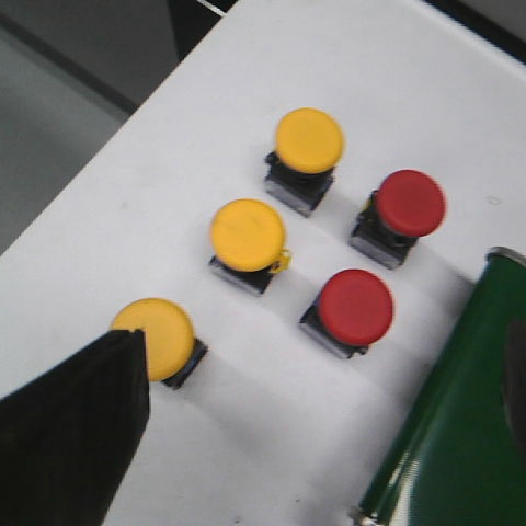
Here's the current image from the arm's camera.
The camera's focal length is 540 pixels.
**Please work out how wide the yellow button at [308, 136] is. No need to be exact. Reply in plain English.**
4 cm or so.

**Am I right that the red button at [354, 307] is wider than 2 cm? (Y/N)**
Y

